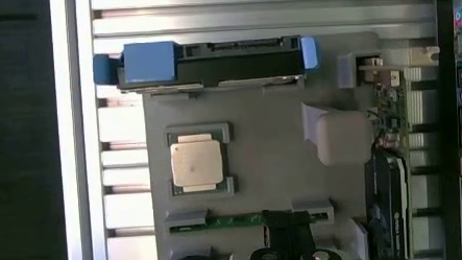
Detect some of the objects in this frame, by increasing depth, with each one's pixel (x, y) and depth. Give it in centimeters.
- green circuit board: [390, 105], 31.5 cm
- green circuit board: [246, 219], 35.8 cm

